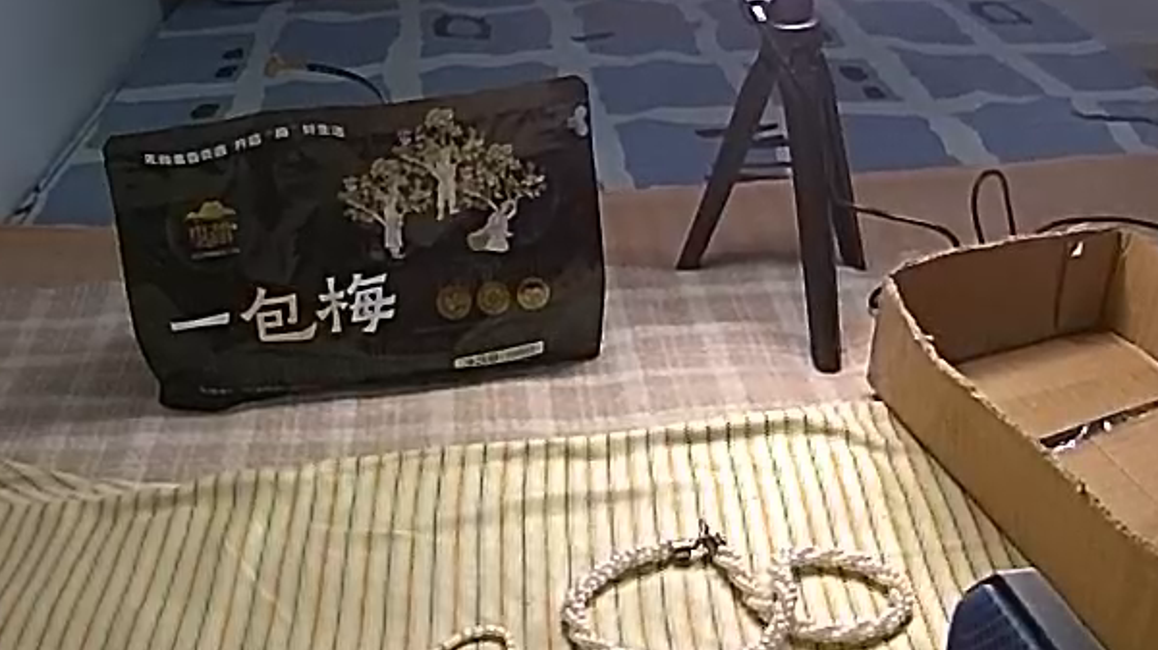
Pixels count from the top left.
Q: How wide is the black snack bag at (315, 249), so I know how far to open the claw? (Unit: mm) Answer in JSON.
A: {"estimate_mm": 141}
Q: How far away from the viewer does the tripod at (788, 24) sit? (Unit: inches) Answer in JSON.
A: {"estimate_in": 23.0}
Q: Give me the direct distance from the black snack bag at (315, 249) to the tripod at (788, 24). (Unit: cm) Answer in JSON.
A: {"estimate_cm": 26.4}
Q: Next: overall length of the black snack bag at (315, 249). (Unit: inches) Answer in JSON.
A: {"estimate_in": 9.3}
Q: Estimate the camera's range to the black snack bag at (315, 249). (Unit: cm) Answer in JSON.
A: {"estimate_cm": 57.8}
